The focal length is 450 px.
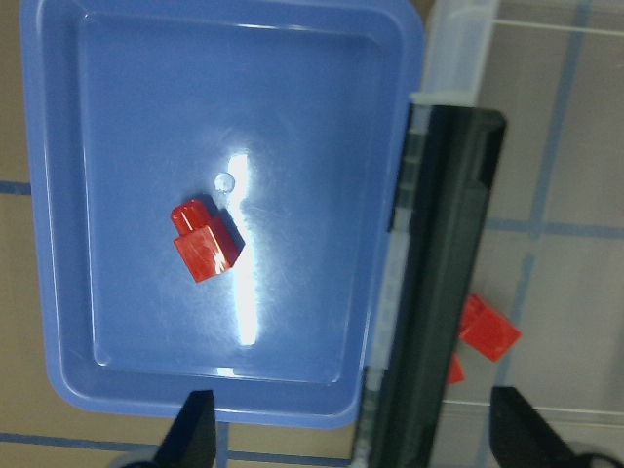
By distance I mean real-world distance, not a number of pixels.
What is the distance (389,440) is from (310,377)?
19.2cm

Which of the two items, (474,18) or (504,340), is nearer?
(474,18)

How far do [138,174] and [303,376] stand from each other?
0.707 feet

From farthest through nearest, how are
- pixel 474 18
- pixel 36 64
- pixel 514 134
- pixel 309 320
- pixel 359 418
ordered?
1. pixel 309 320
2. pixel 514 134
3. pixel 36 64
4. pixel 359 418
5. pixel 474 18

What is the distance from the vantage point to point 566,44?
0.32 metres

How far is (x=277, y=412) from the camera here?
0.38 m

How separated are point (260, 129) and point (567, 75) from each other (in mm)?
225

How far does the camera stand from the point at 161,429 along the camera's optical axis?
411 mm

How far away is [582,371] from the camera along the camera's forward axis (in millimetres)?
390

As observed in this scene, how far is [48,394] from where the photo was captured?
0.40 m

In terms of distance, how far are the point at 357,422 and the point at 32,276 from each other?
299 millimetres

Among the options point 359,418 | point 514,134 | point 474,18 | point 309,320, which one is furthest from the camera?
point 309,320

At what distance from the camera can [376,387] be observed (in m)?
0.20

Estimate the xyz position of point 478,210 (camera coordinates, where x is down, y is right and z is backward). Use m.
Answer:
(-0.010, 0.063, -0.175)

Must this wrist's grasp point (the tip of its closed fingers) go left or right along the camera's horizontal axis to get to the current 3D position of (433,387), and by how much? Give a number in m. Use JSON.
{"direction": "right", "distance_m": 0.039}

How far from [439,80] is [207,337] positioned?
29.1 centimetres

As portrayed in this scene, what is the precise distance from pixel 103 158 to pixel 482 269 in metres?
0.31

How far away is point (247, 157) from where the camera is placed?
342 millimetres

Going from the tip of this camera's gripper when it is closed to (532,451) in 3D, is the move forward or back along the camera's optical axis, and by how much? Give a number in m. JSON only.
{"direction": "back", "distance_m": 0.044}

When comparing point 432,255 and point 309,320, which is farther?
point 309,320

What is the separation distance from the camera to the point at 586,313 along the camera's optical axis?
375 millimetres

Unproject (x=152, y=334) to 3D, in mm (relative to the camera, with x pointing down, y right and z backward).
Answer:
(84, -136, -381)

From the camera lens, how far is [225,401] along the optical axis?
0.38 m

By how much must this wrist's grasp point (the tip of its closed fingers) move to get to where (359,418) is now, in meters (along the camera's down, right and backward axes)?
(0.030, 0.009, -0.057)

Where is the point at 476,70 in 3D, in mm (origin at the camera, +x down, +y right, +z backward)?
(-61, 59, -166)

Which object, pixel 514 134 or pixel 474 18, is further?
pixel 514 134

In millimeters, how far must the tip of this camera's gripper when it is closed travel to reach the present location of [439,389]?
55
